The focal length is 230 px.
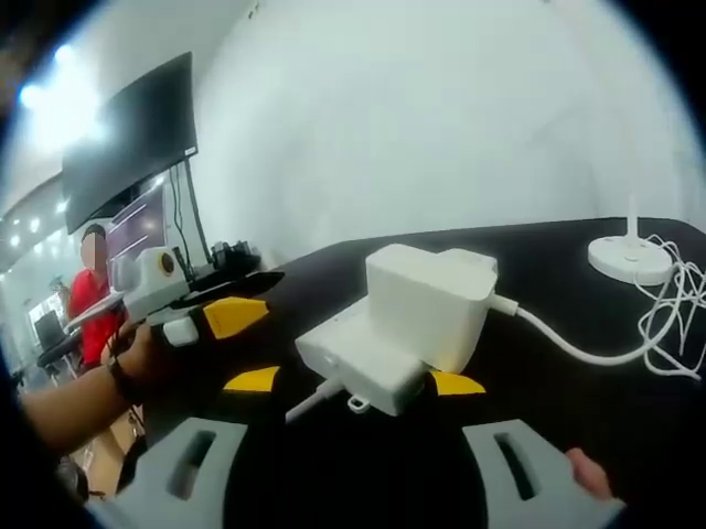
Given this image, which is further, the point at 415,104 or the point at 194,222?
the point at 194,222

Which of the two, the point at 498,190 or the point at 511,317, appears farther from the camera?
the point at 498,190

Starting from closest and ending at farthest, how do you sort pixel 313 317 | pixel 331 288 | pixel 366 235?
pixel 313 317
pixel 331 288
pixel 366 235

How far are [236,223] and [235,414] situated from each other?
1.603 metres

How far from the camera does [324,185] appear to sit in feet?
2.723

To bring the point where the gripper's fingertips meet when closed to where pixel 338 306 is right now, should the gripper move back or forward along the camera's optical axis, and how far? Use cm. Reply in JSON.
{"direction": "forward", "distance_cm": 15.1}

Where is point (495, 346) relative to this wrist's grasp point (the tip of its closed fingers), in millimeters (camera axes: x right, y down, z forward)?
(88, 1, 9)

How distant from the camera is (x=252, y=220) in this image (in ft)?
4.176

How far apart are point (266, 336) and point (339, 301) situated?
0.102 m

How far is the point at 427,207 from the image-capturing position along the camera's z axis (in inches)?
24.34

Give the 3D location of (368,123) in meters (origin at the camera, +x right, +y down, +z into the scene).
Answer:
(0.044, -0.443, 0.627)

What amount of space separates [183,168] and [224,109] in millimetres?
1263

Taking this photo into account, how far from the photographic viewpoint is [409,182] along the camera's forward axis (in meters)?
0.623

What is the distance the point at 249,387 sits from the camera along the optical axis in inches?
3.25

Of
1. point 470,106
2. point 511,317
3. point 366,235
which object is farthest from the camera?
point 366,235

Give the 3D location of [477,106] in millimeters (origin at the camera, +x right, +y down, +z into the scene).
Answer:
(301, -396, 417)

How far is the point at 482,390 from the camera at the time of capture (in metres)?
0.079

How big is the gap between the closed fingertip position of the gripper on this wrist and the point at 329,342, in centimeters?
2.9

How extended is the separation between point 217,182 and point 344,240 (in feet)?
4.259

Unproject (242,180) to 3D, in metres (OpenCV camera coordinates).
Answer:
(-0.670, -0.518, 1.214)

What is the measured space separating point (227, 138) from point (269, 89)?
0.561 metres

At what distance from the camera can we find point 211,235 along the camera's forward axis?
192.4 centimetres

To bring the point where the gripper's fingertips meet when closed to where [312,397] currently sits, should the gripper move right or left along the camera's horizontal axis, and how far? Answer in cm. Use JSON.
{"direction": "left", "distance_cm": 3.8}

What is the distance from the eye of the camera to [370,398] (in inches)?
4.58

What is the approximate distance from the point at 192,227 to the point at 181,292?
248.4cm

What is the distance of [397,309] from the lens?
11.0 cm

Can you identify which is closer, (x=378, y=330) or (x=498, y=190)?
(x=378, y=330)
